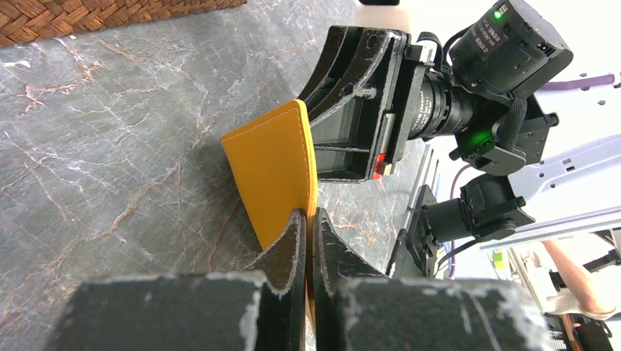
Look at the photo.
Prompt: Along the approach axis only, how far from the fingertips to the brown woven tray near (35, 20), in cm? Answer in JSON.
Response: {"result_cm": 6.2}

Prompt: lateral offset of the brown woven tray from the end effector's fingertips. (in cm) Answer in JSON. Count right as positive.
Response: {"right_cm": -12.1}

